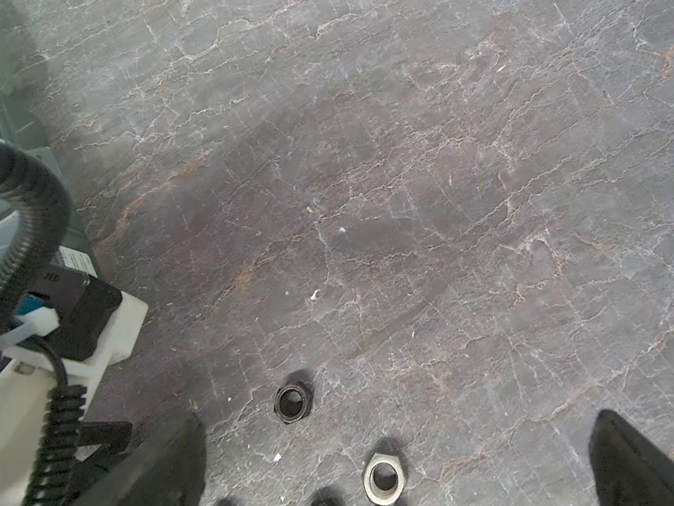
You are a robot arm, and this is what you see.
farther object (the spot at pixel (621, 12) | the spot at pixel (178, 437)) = spot at pixel (621, 12)
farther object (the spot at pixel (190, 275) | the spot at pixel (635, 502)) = spot at pixel (190, 275)
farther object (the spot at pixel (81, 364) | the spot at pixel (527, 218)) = spot at pixel (527, 218)
